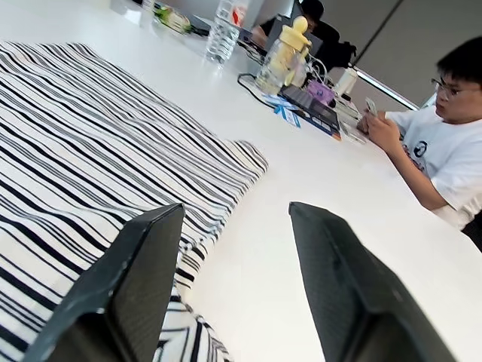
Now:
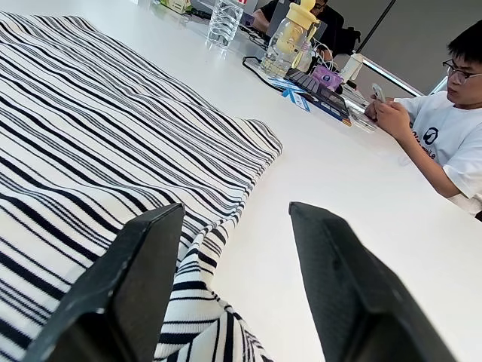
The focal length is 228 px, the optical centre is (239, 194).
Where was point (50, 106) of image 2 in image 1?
[51, 135]
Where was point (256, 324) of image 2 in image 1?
[227, 333]
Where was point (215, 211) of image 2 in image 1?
[197, 229]
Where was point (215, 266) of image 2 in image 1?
[192, 280]
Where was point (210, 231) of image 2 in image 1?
[190, 248]
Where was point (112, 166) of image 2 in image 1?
[106, 189]
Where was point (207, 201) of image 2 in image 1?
[191, 220]
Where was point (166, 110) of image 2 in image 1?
[159, 134]
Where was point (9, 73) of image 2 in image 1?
[15, 103]
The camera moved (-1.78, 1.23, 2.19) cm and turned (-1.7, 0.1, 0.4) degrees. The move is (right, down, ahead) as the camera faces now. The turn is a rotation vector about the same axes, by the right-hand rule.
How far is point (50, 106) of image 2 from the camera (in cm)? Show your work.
Same point in image 1: (51, 135)
Lens distortion: small
Without the rotation = (51, 135) rotated by (1.7, -0.1, -0.4) degrees = (48, 129)
Disparity in y = 129 - 106 = 23 px
Pixels from centre = 129 - 194 = -65 px
Depth = (focal length * move down - pixels from centre * move ahead) / disparity = (228 * 1.23 - (-65) * 2.19) / 23 = (280.44 - (-142.35)) / 23 = 422.79 / 23 = 18.4 cm
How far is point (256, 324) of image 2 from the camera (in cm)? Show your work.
Same point in image 1: (227, 333)
Lens distortion: small
Without the rotation = (227, 333) rotated by (1.7, -0.1, -0.4) degrees = (228, 324)
Disparity in x = 228 - 256 = -28 px
Pixels from centre = 228 - 239 = -11 px
Depth = (focal length * move right - pixels from centre * move ahead) / disparity = (228 * (-1.78) - (-11) * 2.19) / (-28) = (-405.84 - (-24.09)) / (-28) = -381.75 / (-28) = 13.6 cm
